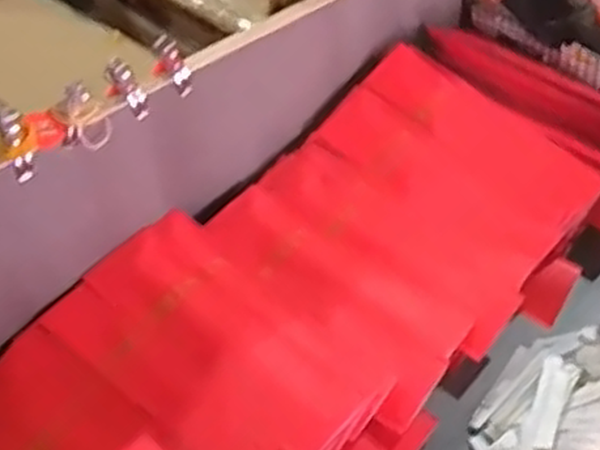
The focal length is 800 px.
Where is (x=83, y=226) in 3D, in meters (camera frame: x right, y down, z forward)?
(-0.185, -0.001, 0.748)

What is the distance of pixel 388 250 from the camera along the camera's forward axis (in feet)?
2.556

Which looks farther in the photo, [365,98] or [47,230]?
[365,98]

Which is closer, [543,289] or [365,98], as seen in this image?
[543,289]

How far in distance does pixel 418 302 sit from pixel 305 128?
262 mm

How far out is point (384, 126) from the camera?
86.3cm

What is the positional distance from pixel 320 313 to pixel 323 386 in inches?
2.87

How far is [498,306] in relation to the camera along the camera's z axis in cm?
74.5

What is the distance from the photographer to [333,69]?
885 mm

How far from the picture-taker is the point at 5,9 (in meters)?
1.001

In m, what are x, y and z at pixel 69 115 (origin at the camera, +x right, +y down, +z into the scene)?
(-0.182, -0.090, 0.681)

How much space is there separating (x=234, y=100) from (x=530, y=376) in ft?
1.246

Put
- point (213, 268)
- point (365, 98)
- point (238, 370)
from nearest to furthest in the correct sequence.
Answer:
point (238, 370), point (213, 268), point (365, 98)

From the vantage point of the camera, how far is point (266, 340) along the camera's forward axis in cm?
71.4

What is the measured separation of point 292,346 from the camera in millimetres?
711

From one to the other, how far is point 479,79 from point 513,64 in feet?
0.142

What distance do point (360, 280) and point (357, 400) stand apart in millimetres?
122

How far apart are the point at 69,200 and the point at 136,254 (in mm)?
91

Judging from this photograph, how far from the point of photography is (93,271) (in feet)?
2.560

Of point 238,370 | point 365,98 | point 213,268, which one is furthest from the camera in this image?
point 365,98

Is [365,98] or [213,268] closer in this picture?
[213,268]

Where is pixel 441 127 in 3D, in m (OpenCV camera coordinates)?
(0.152, -0.104, 0.847)

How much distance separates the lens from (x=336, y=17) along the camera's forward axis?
2.737ft
